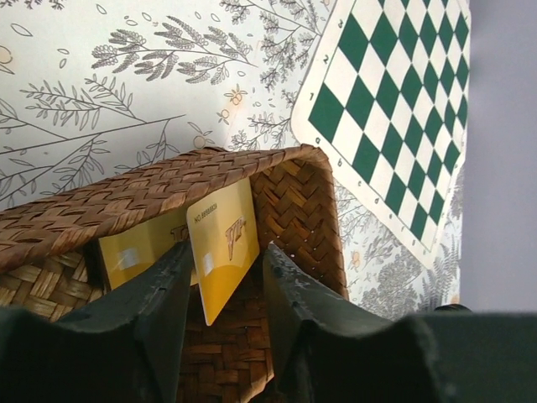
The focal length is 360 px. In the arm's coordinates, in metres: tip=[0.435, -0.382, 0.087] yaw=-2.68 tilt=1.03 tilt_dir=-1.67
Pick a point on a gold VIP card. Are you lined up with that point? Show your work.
Gold VIP card: at (220, 216)
Spot straight below the gripper: (204, 246)
Gap right in the image ≈ 0.016 m
Gap up in the image ≈ 0.012 m
Image right, in the arm's axes = (cos(yaw), sin(yaw)) = (cos(-2.68), sin(-2.68)) = (-0.895, -0.445)
Image up, in the arm's axes = (-sin(yaw), cos(yaw)) = (0.445, -0.895)
Move = gap right · image right + gap up · image up = 0.016 · (-0.895, -0.445) + 0.012 · (0.445, -0.895) = (-0.009, -0.018) m
Target = tip + move = (0.435, -0.382) + (-0.009, -0.018) = (0.426, -0.400) m
Distance to move = √((-0.009)² + (-0.018)²) = 0.02012 m
Lined up (within 0.02 m)? 0.02012 ≥ 0.02, so no
